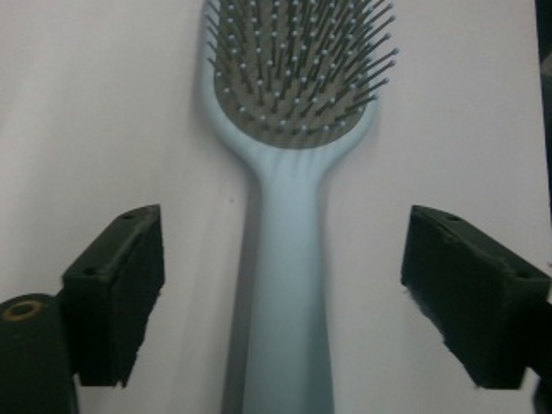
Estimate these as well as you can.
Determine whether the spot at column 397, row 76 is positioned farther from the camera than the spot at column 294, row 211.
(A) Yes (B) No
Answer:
A
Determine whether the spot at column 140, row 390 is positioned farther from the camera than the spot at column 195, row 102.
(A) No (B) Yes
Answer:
A
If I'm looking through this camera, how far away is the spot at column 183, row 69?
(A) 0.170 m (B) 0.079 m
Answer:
A
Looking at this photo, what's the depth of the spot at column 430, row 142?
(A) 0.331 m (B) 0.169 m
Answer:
B
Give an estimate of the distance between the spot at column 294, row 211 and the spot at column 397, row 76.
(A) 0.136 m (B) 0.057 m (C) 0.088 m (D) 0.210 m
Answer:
C
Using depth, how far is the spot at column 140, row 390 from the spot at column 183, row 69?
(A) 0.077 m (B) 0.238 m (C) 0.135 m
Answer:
C
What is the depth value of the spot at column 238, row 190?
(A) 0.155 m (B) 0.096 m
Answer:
A
